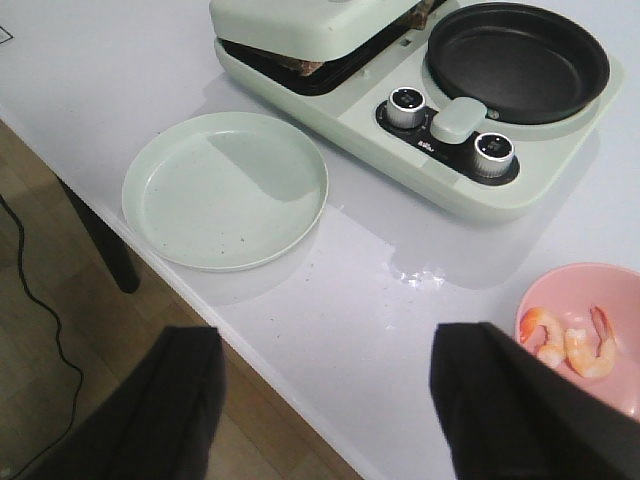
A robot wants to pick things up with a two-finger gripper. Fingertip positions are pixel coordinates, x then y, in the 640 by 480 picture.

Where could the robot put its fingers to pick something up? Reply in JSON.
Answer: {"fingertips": [[382, 102], [427, 127]]}

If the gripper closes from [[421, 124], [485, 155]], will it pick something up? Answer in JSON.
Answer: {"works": true}

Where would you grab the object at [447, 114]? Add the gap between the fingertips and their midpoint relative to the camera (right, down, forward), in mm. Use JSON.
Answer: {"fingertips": [[425, 125], [482, 153]], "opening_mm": 52, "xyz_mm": [113, -74, 409]}

